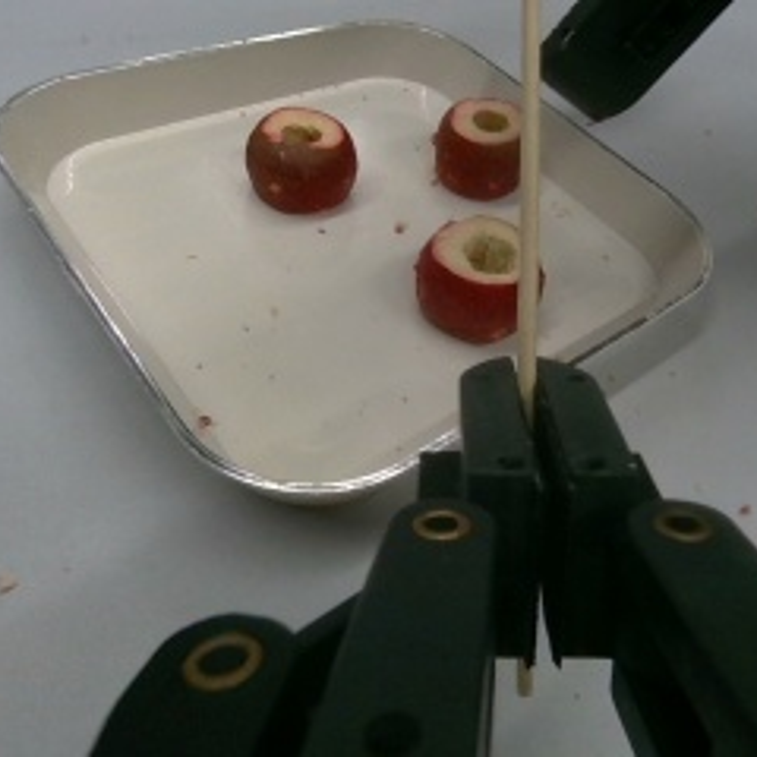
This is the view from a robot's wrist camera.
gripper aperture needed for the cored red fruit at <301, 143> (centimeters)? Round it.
That'd be about 3 cm.
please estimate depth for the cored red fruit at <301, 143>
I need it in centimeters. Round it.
18 cm.
